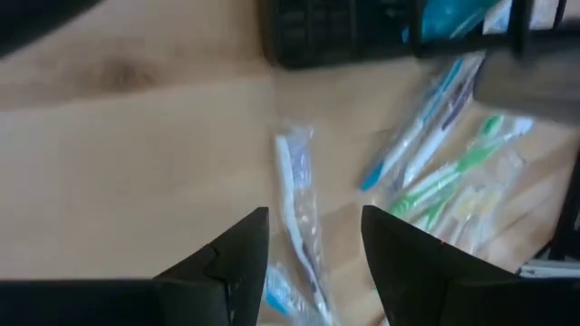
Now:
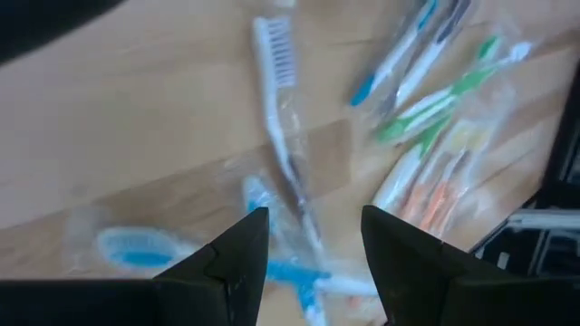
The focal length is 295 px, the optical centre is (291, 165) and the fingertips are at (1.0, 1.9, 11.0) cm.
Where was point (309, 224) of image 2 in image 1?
[319, 299]
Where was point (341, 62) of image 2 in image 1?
[353, 154]
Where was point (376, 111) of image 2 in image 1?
[385, 192]
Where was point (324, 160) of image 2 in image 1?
[335, 239]
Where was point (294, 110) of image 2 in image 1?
[309, 202]
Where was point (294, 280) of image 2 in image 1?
out of view
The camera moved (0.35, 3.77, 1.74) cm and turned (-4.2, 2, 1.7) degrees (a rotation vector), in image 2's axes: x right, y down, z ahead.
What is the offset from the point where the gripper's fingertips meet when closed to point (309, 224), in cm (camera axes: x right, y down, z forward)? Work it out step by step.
Same point in image 1: (319, 299)
Lens distortion: small
Without the rotation = (319, 299) rotated by (4.2, -2, -1.7) degrees = (311, 273)
Disparity in y = 273 − 224 = 49 px
Pixels from centre = 273 − 165 = 108 px
Depth = (focal length × move down − pixels from centre × move ahead) / disparity = (295 × 3.77 − 108 × 1.74) / 49 = (1112.15 − 187.92) / 49 = 924.23 / 49 = 18.9 cm
Right of the camera = (x − centre x) × depth / focal length = (309 − 291) × 18.9 / 295 = 1.2 cm
Down from the camera = (y − centre y) × depth / focal length = (224 − 165) × 18.9 / 295 = 3.8 cm
Offset = (right, down, depth) − fingertips = (1.2, 3.8, 18.9) − (1.0, 1.9, 11.0) = (0.2, 1.9, 7.9) cm
Between the fingers? no
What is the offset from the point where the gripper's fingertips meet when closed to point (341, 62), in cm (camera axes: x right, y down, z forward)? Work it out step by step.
Same point in image 1: (353, 154)
Lens distortion: small
Without the rotation = (353, 154) rotated by (4.2, -2, -1.7) degrees = (342, 131)
Disparity in y = 131 − 62 = 69 px
Pixels from centre = 131 − 165 = -34 px
Depth = (focal length × move down − pixels from centre × move ahead) / disparity = (295 × 3.77 − (-34) × 1.74) / 69 = (1112.15 − (-59.16)) / 69 = 1171.31 / 69 = 17.0 cm
Right of the camera = (x − centre x) × depth / focal length = (341 − 291) × 17.0 / 295 = 2.9 cm
Down from the camera = (y − centre y) × depth / focal length = (62 − 165) × 17.0 / 295 = -5.9 cm
Offset = (right, down, depth) − fingertips = (2.9, -5.9, 17.0) − (1.0, 1.9, 11.0) = (1.9, -7.8, 6.0) cm
Between the fingers? no
